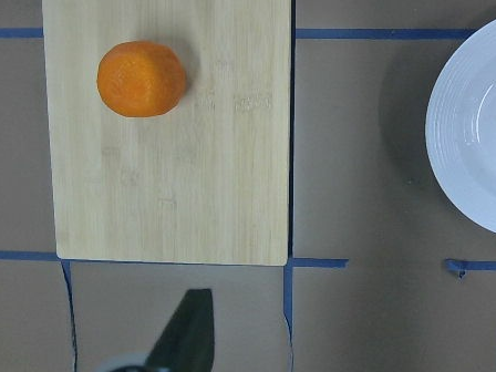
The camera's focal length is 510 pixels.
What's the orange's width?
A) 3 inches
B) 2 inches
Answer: A) 3 inches
